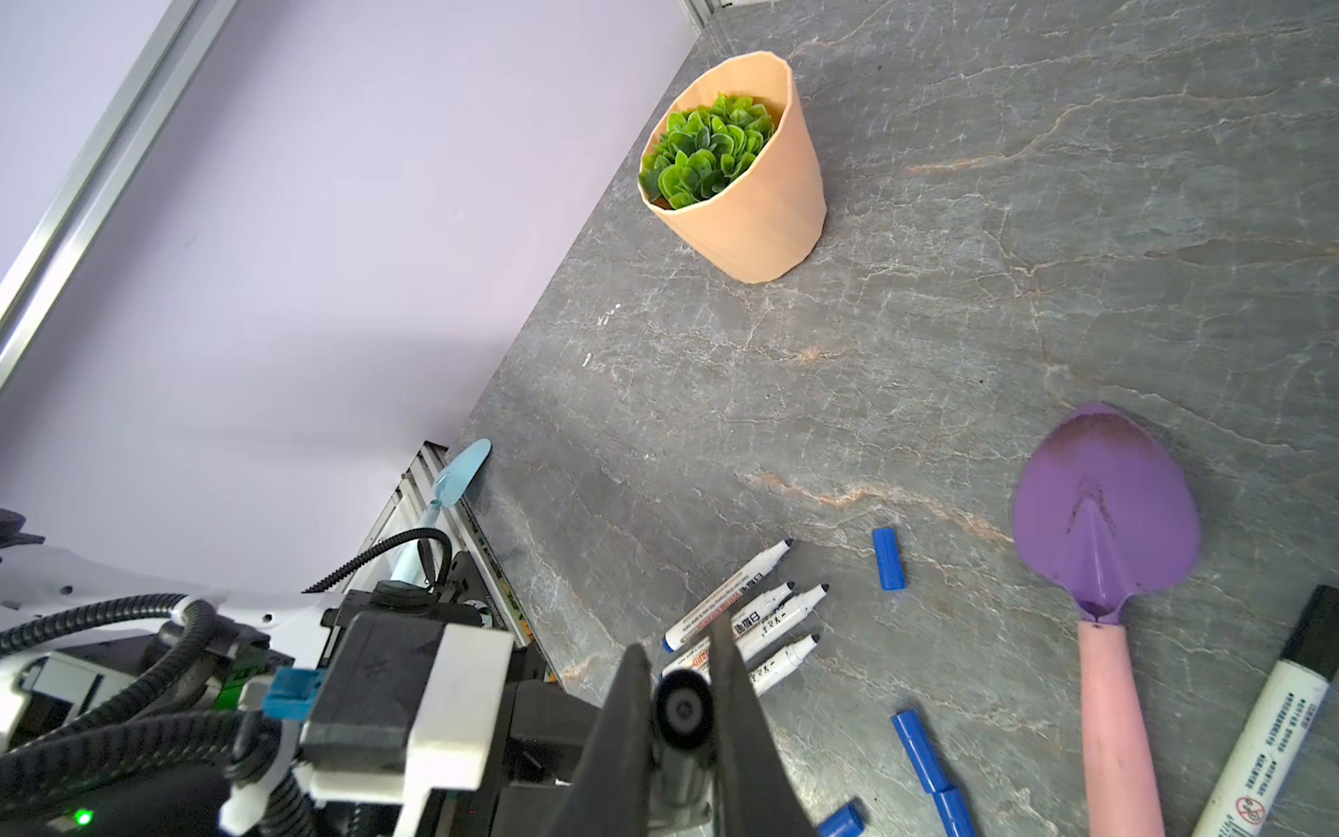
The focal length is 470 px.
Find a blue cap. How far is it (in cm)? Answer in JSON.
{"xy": [909, 727], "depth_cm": 25.7}
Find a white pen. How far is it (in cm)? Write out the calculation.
Location: (760, 565)
Endpoints: (665, 647), (792, 538)
Size in pixels = √((792 − 665)² + (647 − 538)²) = 167 px
Actual size ≈ 12.6 cm
Depth = focal length × actual size ÷ size in pixels = 470 × 12.6 ÷ 167 = 35.5 cm
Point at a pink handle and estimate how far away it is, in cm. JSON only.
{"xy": [1123, 806], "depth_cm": 19.6}
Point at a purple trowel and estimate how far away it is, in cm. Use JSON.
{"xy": [1104, 503], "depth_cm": 23.1}
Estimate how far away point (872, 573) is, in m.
0.303
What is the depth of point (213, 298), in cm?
49.7
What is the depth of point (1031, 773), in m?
0.232
